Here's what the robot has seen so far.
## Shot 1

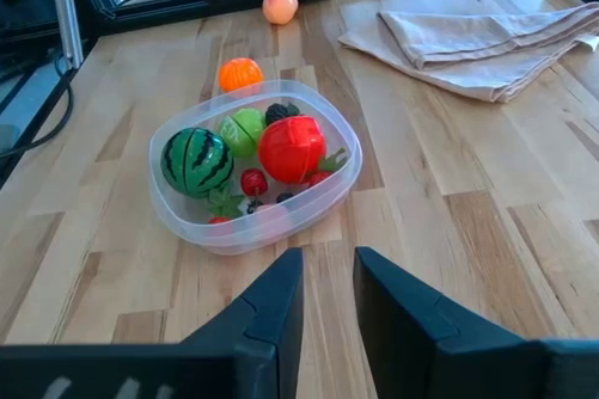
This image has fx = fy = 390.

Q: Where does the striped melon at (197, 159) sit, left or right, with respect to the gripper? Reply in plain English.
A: Pretty sure it's left.
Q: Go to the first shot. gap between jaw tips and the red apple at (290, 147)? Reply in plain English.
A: 20.4 cm from the fingertips.
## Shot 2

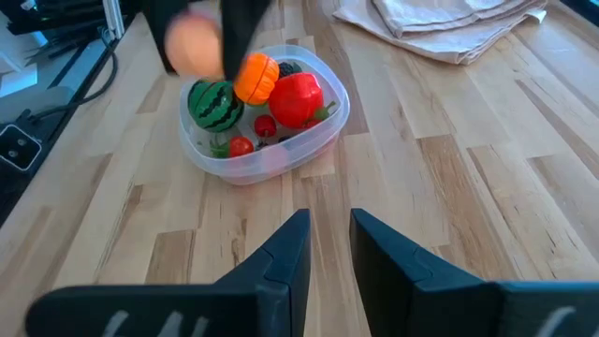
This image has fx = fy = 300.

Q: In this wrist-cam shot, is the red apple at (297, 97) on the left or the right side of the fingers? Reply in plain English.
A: Pretty sure it's left.
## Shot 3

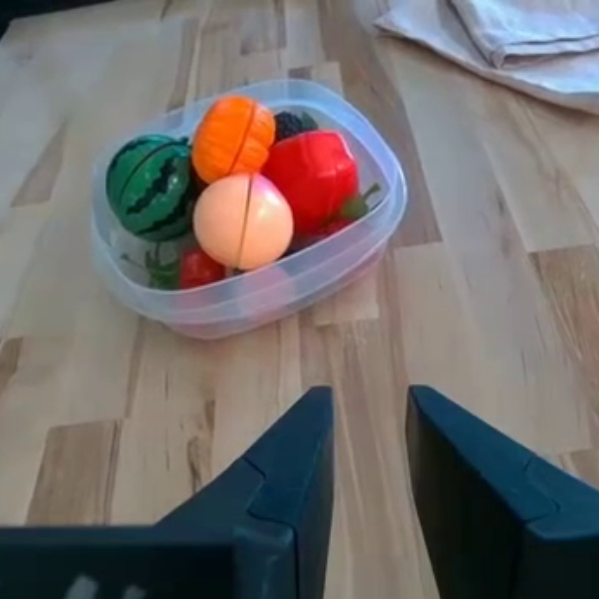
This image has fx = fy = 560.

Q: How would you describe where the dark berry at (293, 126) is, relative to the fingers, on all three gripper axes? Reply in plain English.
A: The dark berry at (293, 126) is 2.9 cm left, 4.4 cm up and 23.7 cm forward.
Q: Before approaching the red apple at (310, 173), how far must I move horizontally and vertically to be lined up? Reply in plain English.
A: Slide 1.9 cm left and 2.2 cm up.
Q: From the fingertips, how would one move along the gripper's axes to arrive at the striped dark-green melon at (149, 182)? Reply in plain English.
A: The fingertips need to go 10.5 cm left, 1.7 cm up and 20.9 cm forward.
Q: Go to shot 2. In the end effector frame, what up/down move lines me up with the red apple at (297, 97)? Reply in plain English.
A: Should be 1.8 cm up.
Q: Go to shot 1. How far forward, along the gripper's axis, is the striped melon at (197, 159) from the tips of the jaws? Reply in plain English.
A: Estimated 19.9 cm.
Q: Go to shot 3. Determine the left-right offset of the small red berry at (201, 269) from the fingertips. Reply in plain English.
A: It's 7.6 cm left.
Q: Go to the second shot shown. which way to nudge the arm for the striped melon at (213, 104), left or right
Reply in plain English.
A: Left, that's it.
